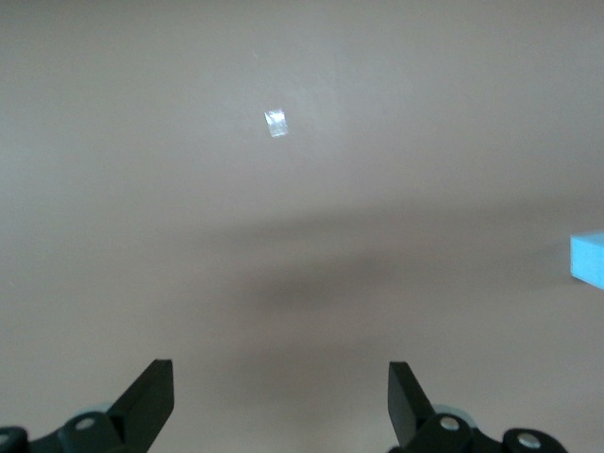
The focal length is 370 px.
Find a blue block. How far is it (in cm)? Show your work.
Position in the image: (586, 245)
Edges: (587, 233), (587, 282)
Apparent span = 282 − 233 = 49 px
Real span ≈ 7.3 cm
Distance = focal length × real span / apparent span = 370 × 7.3 / 49 = 55.1 cm
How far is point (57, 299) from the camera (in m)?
0.576
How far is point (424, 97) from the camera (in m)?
0.498
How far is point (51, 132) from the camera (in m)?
0.514
